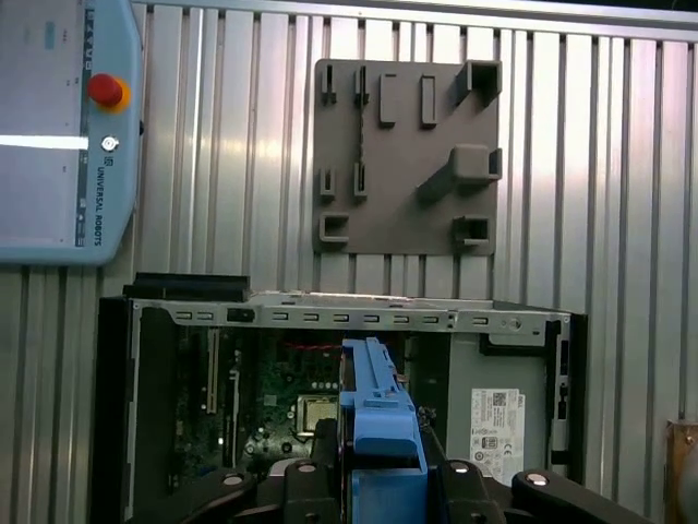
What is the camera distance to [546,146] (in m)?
0.50

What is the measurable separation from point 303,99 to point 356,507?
1.473 feet

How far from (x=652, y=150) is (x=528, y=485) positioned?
550 millimetres

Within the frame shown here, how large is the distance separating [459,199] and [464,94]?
0.11 meters

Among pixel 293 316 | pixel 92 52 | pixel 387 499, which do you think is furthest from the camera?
pixel 92 52

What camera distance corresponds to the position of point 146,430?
13.51 inches

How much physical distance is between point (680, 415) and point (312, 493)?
586 mm

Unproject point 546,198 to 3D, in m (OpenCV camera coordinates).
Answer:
(0.232, -0.081, 0.501)

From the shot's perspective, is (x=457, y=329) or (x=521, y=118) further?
(x=521, y=118)

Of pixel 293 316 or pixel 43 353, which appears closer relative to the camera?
pixel 293 316

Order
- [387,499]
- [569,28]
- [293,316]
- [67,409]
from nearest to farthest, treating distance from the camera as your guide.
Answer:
[387,499] → [293,316] → [67,409] → [569,28]

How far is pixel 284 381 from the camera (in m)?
0.46

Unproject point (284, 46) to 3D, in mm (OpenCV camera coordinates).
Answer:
(-71, -250, 485)

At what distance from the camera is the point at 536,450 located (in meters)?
0.33

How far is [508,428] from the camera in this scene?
0.33m

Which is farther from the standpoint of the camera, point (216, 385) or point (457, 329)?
point (216, 385)

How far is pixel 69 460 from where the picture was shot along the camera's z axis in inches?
18.49

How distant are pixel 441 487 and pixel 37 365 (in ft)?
1.69

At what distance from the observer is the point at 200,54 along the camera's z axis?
0.48 meters

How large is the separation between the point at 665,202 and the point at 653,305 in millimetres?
123

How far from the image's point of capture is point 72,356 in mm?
470

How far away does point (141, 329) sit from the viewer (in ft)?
1.03

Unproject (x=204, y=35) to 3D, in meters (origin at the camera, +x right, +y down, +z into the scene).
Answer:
(-0.160, -0.261, 0.481)
